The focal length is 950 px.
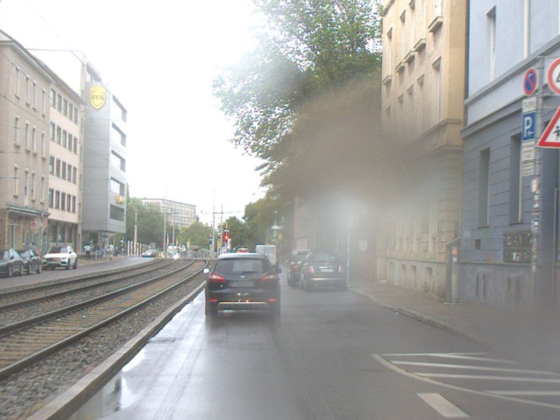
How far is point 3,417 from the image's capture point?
28.1 feet

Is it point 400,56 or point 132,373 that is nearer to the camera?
point 132,373

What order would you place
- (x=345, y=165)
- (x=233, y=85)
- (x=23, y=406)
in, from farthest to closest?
1. (x=233, y=85)
2. (x=345, y=165)
3. (x=23, y=406)

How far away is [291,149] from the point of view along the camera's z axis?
50.0 m

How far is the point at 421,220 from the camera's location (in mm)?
35220

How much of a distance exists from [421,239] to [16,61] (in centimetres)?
4233

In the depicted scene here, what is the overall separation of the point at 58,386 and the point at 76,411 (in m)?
1.36

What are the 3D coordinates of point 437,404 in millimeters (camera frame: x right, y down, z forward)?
(1642, 1936, 9816)

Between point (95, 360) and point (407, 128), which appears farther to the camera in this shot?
point (407, 128)

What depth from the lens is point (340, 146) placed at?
45654mm

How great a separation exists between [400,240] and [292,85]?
17909 millimetres

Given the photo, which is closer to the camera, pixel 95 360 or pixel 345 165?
pixel 95 360

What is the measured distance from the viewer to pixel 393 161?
132 ft

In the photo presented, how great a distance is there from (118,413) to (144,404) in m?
0.71

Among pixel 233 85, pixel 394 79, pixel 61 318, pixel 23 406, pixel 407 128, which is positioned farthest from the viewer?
pixel 233 85

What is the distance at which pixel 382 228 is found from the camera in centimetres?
4365

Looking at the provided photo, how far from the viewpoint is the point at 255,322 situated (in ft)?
69.4

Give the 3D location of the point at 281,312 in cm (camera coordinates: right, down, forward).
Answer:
(3, 224, 2163)

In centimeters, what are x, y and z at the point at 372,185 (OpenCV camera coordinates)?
(486, -124, 5022)

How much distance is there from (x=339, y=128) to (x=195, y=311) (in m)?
23.9

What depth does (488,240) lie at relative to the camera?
24297 millimetres

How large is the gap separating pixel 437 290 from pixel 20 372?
2048 centimetres

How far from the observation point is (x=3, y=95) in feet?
215
